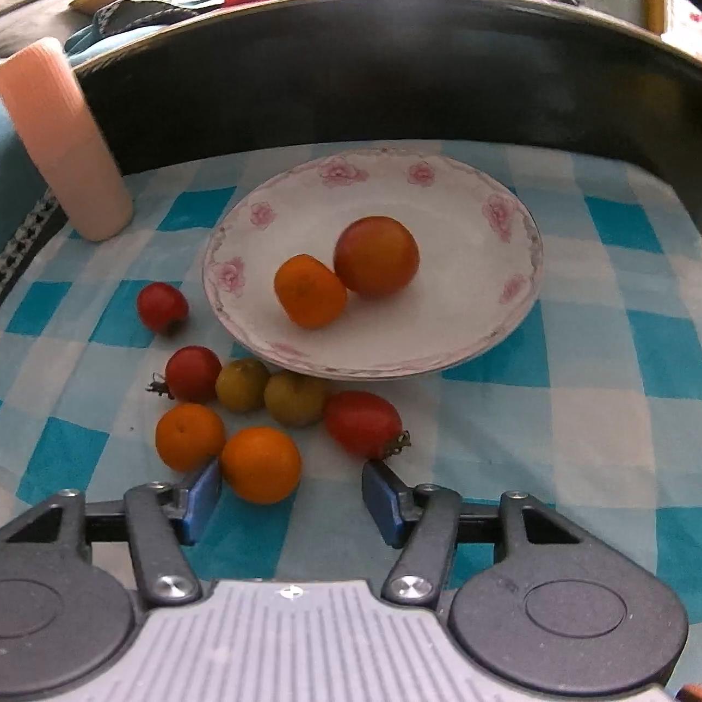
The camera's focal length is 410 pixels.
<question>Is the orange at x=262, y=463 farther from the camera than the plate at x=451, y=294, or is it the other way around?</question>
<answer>the plate</answer>
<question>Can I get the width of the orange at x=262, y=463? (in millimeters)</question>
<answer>27 mm</answer>
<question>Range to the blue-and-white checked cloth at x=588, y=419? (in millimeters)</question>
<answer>151 mm</answer>
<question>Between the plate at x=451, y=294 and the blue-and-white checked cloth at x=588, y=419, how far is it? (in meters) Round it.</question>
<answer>0.10 m</answer>
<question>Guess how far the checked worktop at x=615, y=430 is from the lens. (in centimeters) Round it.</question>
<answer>14 cm</answer>
